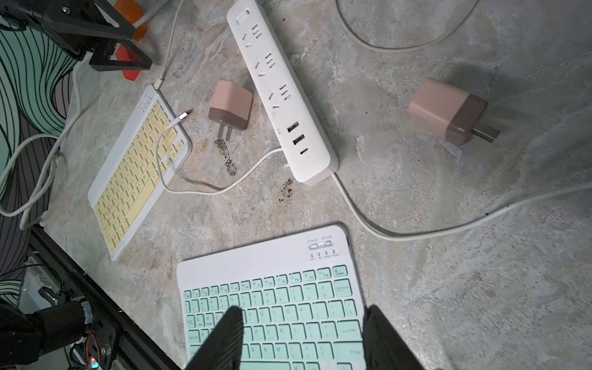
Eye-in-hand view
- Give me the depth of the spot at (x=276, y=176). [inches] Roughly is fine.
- The spot at (x=276, y=176) sits about 11 inches away.
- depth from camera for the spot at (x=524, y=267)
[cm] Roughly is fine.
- Roughly 18 centimetres from the viewpoint.
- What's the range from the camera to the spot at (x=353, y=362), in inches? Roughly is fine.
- It's roughly 9 inches from the lens.
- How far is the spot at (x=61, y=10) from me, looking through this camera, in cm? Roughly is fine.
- It's roughly 28 centimetres from the lens.
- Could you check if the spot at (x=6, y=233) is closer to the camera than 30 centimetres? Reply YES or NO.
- NO
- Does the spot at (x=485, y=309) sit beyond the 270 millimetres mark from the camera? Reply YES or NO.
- NO
